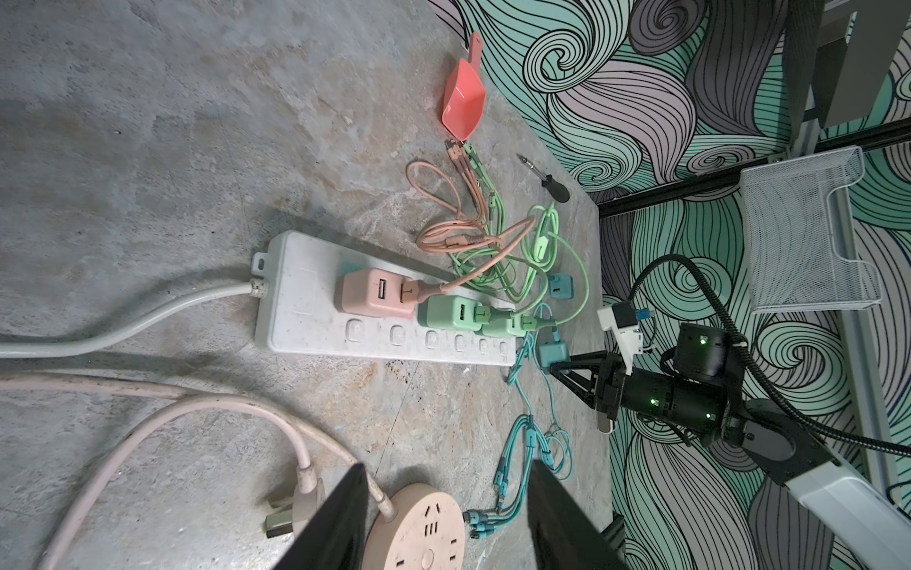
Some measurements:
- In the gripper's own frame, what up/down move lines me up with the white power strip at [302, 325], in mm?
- Down by 28 millimetres
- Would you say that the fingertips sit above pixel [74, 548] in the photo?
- Yes
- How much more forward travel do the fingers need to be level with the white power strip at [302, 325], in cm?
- 12 centimetres
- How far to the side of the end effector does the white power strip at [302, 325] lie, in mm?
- Left by 97 millimetres
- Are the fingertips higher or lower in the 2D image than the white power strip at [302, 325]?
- Lower
